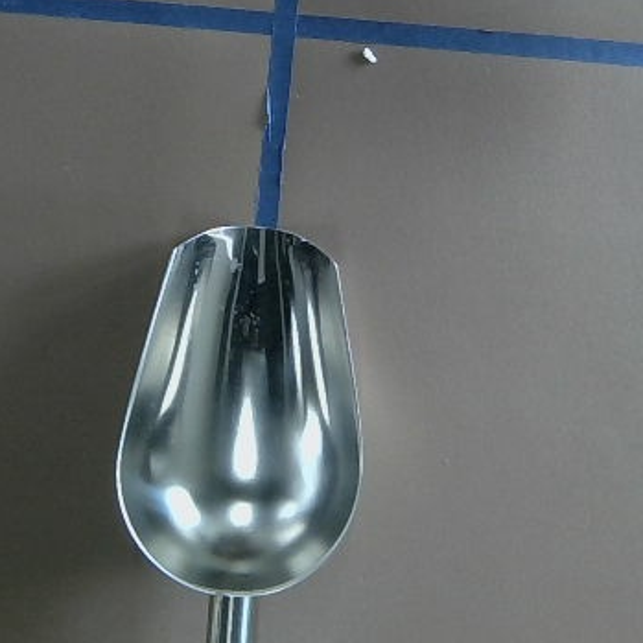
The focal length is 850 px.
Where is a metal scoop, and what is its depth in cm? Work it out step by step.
Position in the image: (242, 452)
Edges: (122, 439), (357, 490)
Apparent size = √((357 − 122)² + (490 − 439)²) = 240 px
True size ≈ 9.7 cm
Distance = focal length × true size / apparent size = 850 × 9.7 / 240 = 34.4 cm
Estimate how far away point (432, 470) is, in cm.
37.7
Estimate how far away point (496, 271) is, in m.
0.375
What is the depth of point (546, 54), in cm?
37.2
